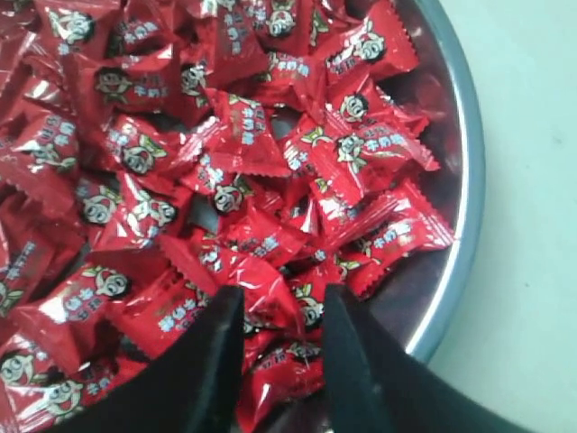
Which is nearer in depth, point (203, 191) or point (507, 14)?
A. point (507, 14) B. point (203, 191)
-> B. point (203, 191)
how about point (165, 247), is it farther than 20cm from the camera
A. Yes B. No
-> B. No
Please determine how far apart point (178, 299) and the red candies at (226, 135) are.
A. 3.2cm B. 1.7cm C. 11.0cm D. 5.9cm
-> D. 5.9cm
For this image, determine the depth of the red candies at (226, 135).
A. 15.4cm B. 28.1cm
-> A. 15.4cm
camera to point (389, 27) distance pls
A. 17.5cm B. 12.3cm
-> A. 17.5cm
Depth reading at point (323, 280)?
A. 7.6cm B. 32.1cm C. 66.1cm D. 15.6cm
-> D. 15.6cm
